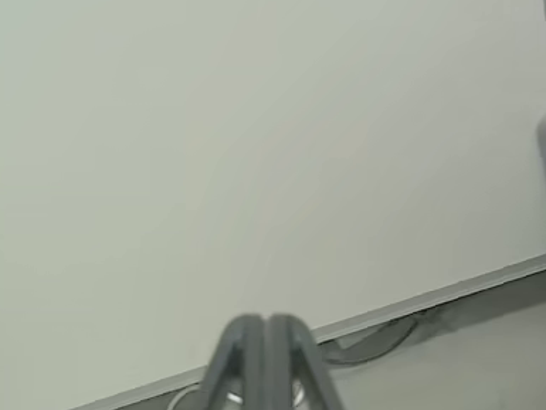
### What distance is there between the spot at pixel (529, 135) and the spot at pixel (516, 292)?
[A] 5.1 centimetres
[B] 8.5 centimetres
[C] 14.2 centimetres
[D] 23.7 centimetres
D

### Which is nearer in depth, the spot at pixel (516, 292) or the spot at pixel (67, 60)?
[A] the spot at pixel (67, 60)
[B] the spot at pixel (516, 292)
A

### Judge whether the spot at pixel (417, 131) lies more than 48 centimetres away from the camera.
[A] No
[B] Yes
B

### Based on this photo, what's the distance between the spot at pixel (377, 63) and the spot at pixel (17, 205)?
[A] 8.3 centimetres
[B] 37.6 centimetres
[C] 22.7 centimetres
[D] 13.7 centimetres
B

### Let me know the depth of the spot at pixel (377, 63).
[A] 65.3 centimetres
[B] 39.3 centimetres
A

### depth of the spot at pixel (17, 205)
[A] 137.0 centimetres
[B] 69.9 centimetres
B

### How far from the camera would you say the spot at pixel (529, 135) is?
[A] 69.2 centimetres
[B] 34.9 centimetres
A

